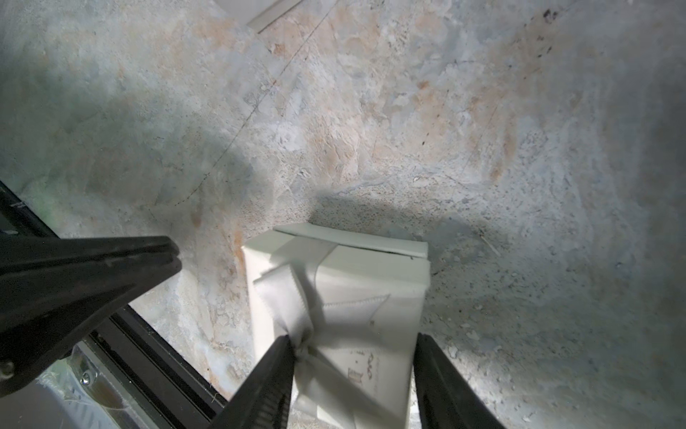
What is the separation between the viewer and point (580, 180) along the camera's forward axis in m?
0.106

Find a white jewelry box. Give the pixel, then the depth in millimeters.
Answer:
[356, 297], 86 millimeters

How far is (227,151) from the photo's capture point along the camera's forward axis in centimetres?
16.4

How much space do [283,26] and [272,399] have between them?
178 mm

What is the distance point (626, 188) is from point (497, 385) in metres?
0.100

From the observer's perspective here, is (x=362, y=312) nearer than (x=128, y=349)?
Yes

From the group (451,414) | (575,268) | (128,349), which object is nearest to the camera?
(451,414)

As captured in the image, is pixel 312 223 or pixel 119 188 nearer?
pixel 312 223

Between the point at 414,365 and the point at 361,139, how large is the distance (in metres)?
0.104

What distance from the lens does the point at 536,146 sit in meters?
0.110

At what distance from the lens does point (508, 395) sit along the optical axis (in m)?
0.115

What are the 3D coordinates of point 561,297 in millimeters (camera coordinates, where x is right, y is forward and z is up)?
(96, 108, -36)

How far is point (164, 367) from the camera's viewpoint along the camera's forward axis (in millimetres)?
186

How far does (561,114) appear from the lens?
0.107 metres

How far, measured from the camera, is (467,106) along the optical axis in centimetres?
11.9

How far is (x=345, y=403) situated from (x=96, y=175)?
0.866 ft

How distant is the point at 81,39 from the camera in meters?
0.212

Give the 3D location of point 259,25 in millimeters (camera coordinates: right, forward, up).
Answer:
(-58, 155, 112)
